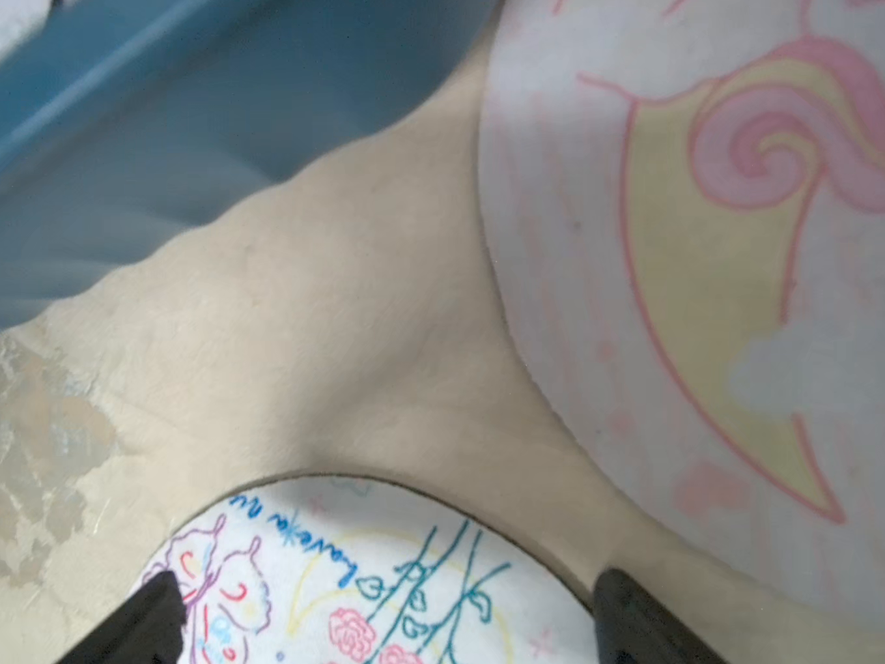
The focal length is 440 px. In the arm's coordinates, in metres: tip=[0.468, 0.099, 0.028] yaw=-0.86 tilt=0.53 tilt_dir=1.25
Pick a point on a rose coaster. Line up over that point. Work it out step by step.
Rose coaster: at (376, 626)
Where the gripper would land: (407, 571)
Error right in the image ~ -0.007 m
Error up in the image ~ -0.015 m
Image right, in the arm's axes = (cos(yaw), sin(yaw)) = (cos(-0.86), sin(-0.86)) = (0.652, -0.758)
Image up, in the arm's axes = (-sin(yaw), cos(yaw)) = (0.758, 0.652)
Move = error right * image right + error up * image up = -0.007 * (0.652, -0.758) + (-0.015) * (0.758, 0.652) = (-0.016, -0.004) m
New position = tip + move = (0.468, 0.099) + (-0.016, -0.004) = (0.452, 0.095) m
Distance to move = sqrt((-0.016)**2 + (-0.004)**2) = 0.016 m
Lined up already (within 0.02 m)? 0.016 < 0.02, so yes
